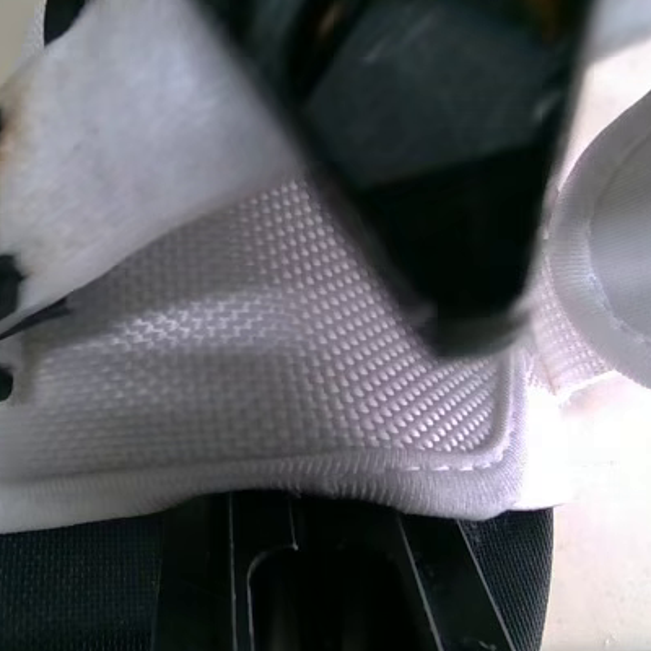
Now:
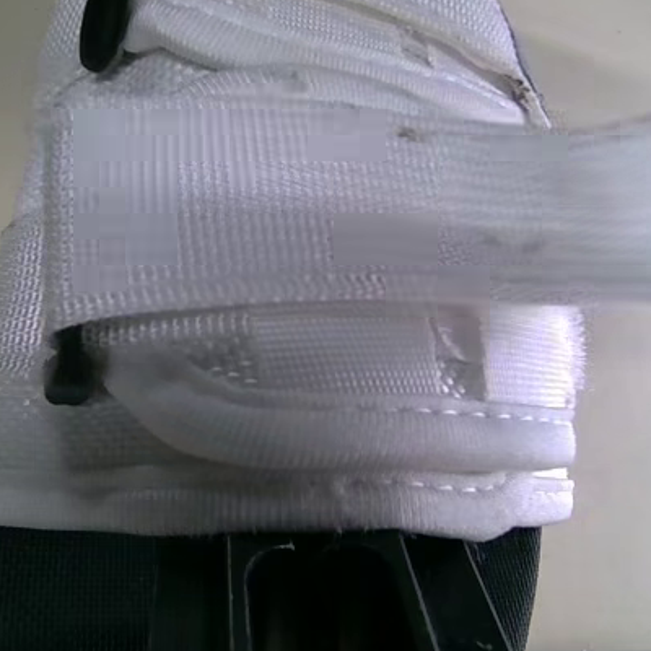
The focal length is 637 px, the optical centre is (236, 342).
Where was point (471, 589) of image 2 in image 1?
on the gripper
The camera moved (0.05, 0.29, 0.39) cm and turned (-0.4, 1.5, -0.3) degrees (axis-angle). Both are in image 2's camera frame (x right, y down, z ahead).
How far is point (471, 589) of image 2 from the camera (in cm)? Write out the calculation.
Match in image 1: it moves with the camera, so can't triangulate
Depth by eye ~ 6.4 cm
